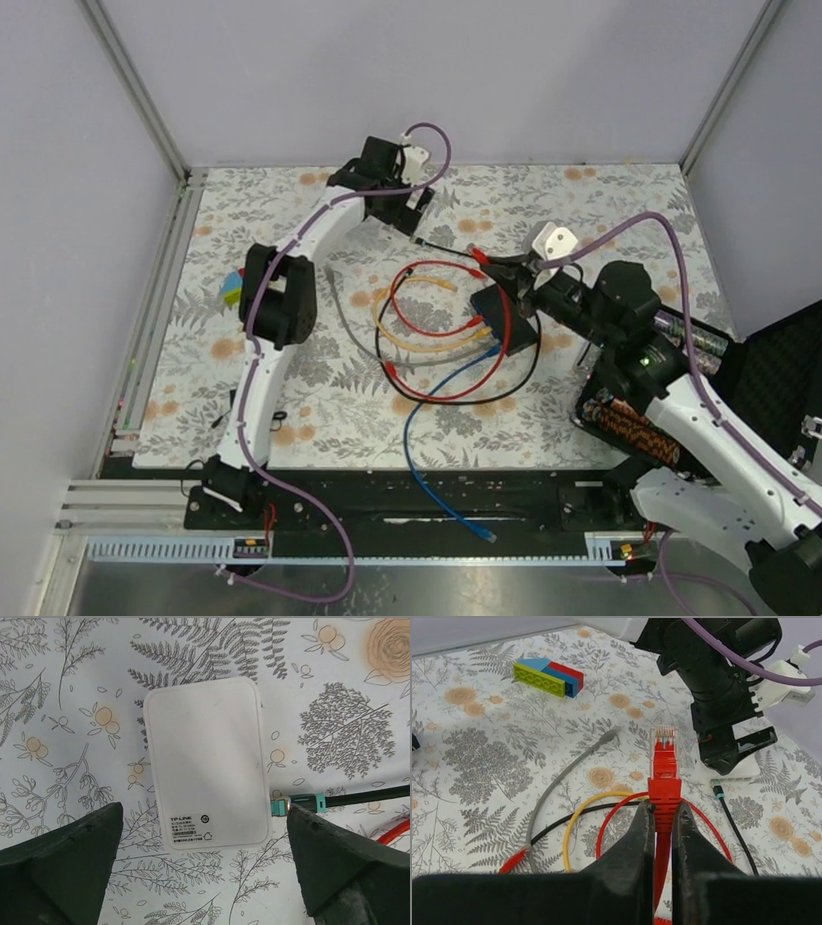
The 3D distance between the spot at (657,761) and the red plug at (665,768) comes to 0.4 centimetres.
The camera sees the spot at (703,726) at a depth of 45.6 centimetres.
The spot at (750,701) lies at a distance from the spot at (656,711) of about 24.4 centimetres.
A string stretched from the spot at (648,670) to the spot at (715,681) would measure 35.6 centimetres.
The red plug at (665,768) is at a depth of 14.0 centimetres.
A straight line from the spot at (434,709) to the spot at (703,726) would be 42.5 centimetres long.
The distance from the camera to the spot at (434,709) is 59.4 centimetres.
